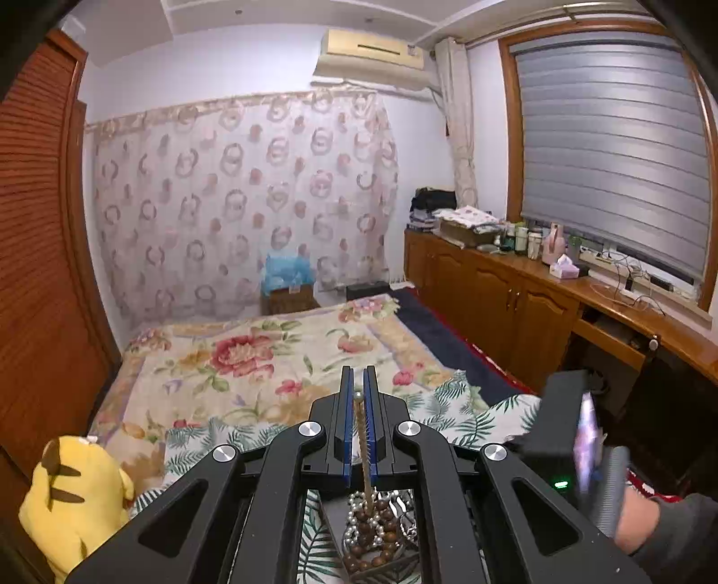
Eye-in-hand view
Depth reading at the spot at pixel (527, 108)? Estimated at 1.26 m.
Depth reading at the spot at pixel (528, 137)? Estimated at 1.36 m.
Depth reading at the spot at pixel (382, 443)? Estimated at 0.08 m.
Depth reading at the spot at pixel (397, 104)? Estimated at 1.76 m.
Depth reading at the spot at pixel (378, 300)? Estimated at 1.46 m.
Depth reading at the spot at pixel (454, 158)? Estimated at 1.84 m.
